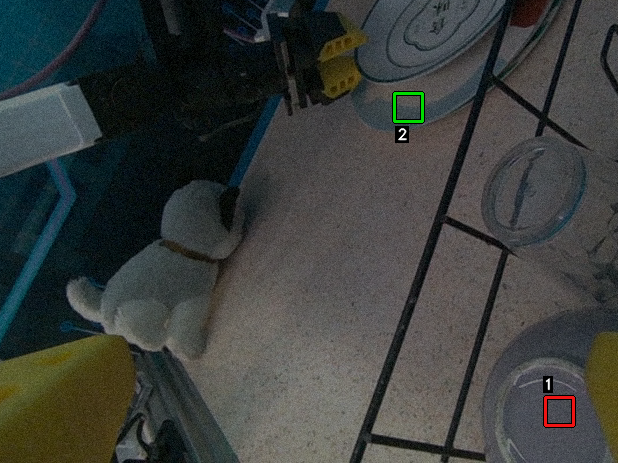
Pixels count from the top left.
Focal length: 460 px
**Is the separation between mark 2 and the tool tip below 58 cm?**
Yes

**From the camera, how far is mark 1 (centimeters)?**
The camera is 17.6 cm from mark 1.

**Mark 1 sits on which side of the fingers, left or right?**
Right, I think.

